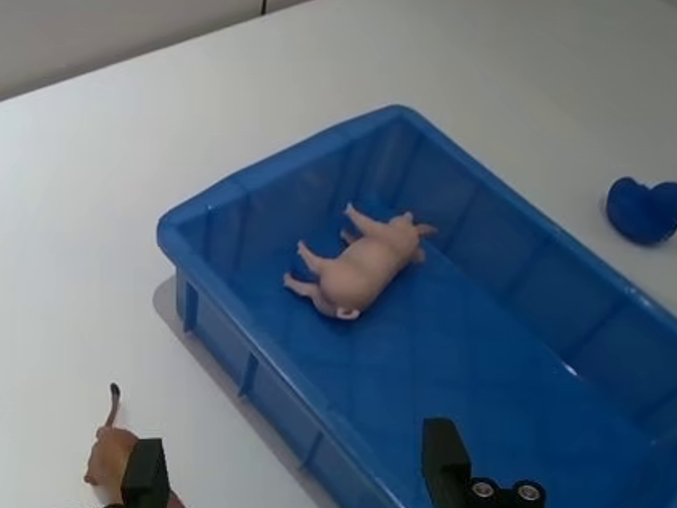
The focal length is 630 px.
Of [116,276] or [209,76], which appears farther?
[209,76]

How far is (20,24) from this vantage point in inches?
15.17

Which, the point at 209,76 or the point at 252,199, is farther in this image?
the point at 209,76

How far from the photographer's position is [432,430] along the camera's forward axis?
177 mm

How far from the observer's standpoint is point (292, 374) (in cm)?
25.0

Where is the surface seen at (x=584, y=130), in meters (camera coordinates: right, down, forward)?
(0.196, -0.099, 0.525)

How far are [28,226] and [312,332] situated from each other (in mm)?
174

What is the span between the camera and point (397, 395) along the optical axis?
337 mm

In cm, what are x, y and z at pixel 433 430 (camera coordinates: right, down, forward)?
(2.6, 4.8, 17.7)

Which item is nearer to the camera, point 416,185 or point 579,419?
point 579,419

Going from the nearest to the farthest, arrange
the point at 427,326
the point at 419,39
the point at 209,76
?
the point at 427,326 → the point at 209,76 → the point at 419,39

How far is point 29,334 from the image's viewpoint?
0.310 metres

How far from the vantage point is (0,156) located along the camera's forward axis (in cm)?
37.1

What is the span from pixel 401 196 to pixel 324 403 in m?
0.190

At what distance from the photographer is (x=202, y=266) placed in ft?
0.894

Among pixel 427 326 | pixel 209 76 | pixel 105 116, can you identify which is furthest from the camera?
pixel 209 76

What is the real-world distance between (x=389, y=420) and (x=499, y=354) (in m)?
0.081

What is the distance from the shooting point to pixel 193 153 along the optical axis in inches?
16.32

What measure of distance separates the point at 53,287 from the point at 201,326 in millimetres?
87

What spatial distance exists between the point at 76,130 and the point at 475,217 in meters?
0.259

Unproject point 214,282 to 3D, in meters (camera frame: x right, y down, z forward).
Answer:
(-0.053, 0.012, 0.268)

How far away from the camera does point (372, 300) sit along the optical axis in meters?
0.348

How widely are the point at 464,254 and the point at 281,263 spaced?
0.110 m
